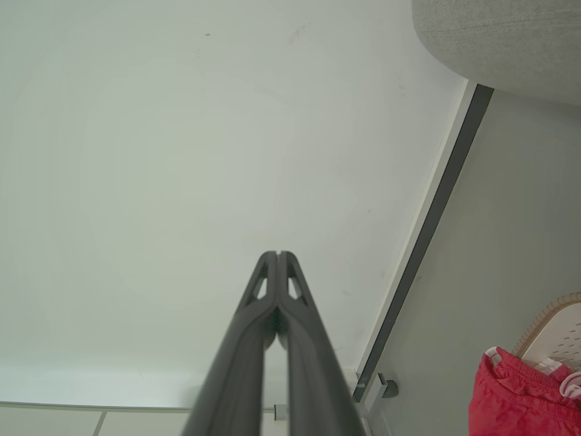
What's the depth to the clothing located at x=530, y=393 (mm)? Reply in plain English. 353 millimeters.
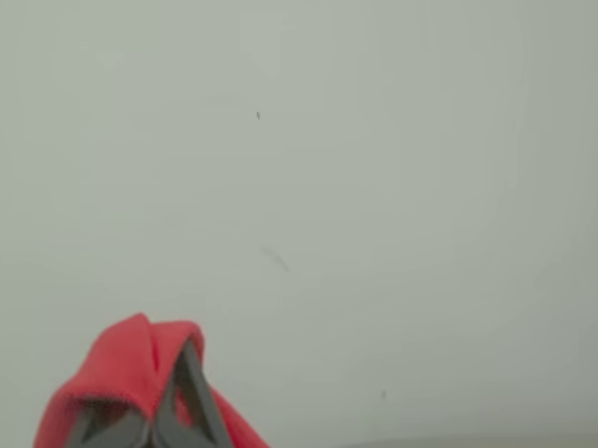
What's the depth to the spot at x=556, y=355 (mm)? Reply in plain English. 748 millimeters.
